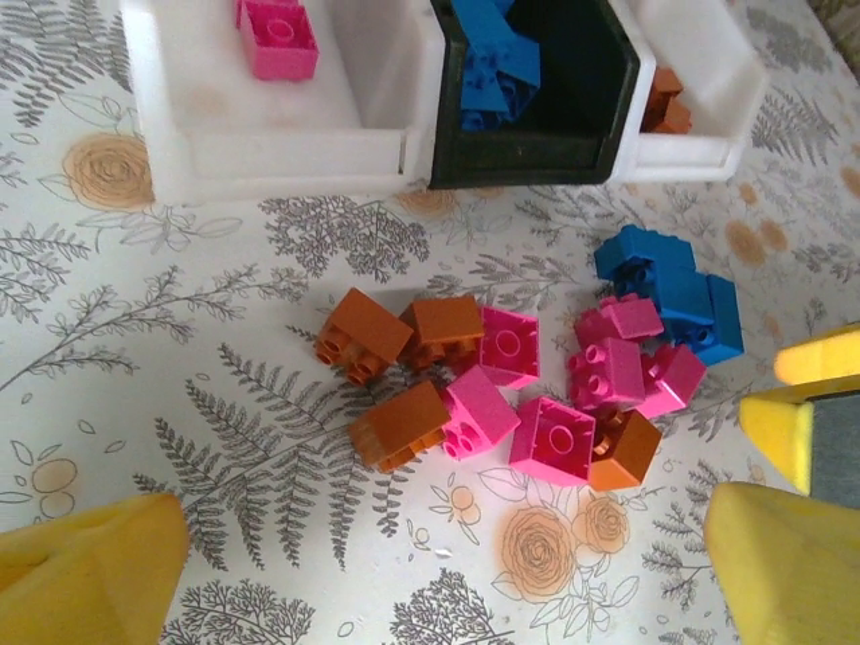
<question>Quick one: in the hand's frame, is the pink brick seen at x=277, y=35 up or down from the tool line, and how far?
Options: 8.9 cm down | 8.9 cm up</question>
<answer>8.9 cm up</answer>
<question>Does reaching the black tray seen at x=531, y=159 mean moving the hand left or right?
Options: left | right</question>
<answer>right</answer>
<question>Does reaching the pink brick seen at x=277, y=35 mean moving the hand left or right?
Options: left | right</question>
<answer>left</answer>
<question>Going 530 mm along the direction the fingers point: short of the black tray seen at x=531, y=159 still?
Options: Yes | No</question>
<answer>No</answer>
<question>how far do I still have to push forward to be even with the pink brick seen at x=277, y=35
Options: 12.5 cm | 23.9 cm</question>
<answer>23.9 cm</answer>
